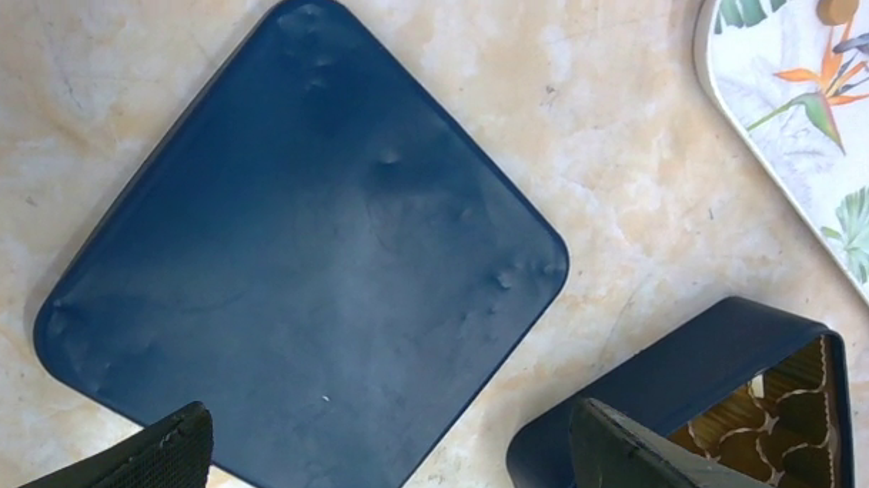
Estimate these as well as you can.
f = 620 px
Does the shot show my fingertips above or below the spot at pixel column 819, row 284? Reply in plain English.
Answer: In the shot, the fingertips are below the spot at pixel column 819, row 284.
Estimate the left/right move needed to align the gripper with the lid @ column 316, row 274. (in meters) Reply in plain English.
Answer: The left-right offset of the lid @ column 316, row 274 with respect to the end effector is 0.033 meters to the left.
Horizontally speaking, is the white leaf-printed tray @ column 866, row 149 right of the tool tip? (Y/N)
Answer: Y
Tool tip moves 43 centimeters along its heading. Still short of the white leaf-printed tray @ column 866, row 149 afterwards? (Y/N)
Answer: N
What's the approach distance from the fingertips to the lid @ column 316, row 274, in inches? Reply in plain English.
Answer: Only counting the approach direction, the lid @ column 316, row 274 is forward of the fingertip plane by 4.4 inches.
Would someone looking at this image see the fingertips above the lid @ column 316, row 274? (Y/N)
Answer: N.
